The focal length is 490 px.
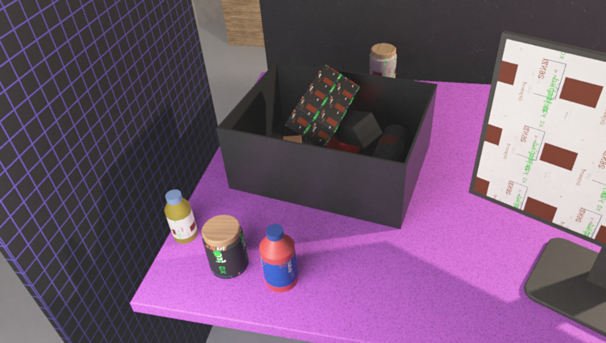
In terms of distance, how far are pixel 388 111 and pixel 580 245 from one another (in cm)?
50.1

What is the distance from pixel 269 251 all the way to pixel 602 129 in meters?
0.544

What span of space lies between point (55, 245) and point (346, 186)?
0.595 m

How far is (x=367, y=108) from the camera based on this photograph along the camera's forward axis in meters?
1.215

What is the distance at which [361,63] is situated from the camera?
1550 mm

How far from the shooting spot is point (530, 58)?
0.714m

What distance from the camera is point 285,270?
87.3 centimetres

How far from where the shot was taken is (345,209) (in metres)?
1.036

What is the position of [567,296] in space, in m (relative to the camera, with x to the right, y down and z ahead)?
(0.456, 0.217, 0.854)

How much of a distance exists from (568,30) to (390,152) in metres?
0.673

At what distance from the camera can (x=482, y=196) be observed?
910 mm

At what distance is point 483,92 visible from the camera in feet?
4.522

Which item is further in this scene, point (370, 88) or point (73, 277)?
point (370, 88)

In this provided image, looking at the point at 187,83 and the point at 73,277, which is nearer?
the point at 73,277

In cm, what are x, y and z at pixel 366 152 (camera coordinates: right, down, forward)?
(15.4, -4.6, 120.3)

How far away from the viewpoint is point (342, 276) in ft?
3.050

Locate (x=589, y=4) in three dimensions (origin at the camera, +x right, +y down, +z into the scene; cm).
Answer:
(75.1, -43.7, 129.3)

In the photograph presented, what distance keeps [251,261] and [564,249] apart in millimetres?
596

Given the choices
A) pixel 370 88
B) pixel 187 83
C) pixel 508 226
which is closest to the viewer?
pixel 508 226

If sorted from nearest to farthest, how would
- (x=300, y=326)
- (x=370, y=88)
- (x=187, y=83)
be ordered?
(x=300, y=326) < (x=370, y=88) < (x=187, y=83)

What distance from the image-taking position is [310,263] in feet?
3.142

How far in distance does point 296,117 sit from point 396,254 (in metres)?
0.341
